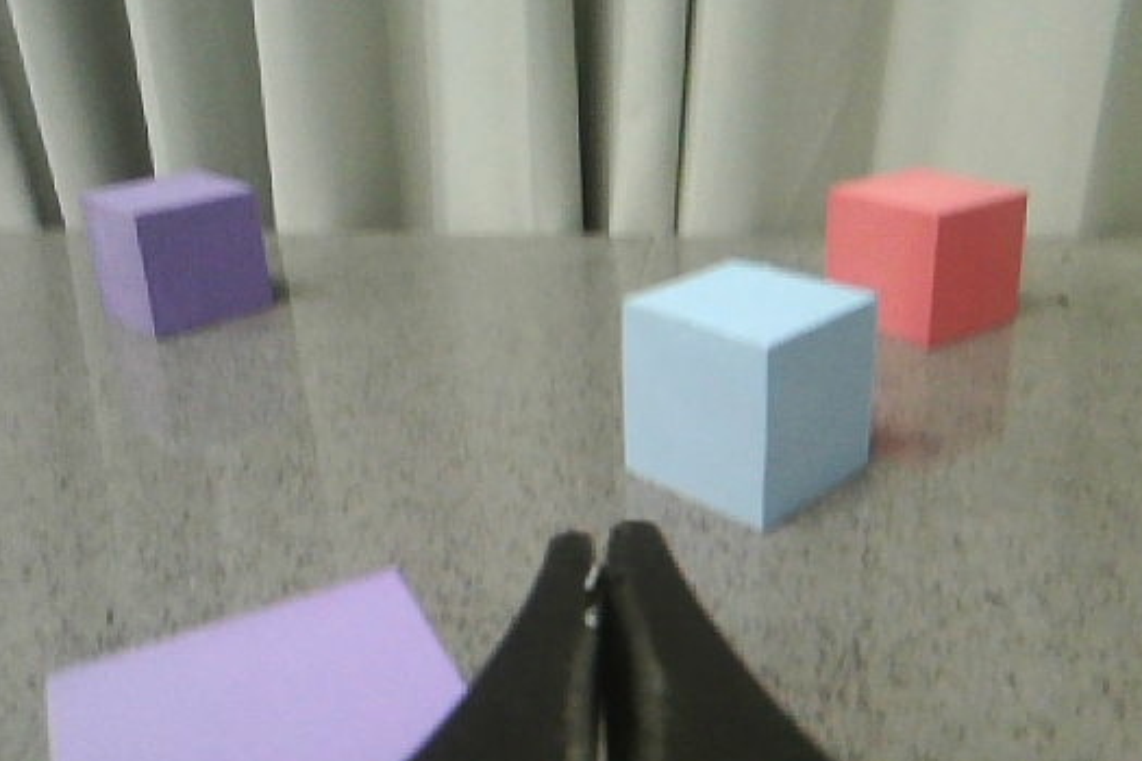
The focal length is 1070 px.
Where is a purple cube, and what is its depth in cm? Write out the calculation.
Position in the image: (181, 251)
Edge pixels: (95, 268), (264, 239)
Size in pixels = sqrt((264 - 95)^2 + (268 - 239)^2) = 171 px
Actual size: about 8.2 cm
Distance from the camera = focal length * actual size / size in pixels = 1070 * 8.2 / 171 = 51.3 cm
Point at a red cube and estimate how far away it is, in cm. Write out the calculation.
Position in the image: (925, 251)
Edge pixels: (825, 258), (1021, 258)
Size in pixels = 1021 - 825 = 196 px
Actual size: about 8.5 cm
Distance from the camera = focal length * actual size / size in pixels = 1070 * 8.5 / 196 = 46.4 cm
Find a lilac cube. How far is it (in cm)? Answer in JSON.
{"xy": [242, 720], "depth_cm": 17.0}
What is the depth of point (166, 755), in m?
0.163
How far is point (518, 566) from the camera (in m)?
0.316
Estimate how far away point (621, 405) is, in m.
0.418
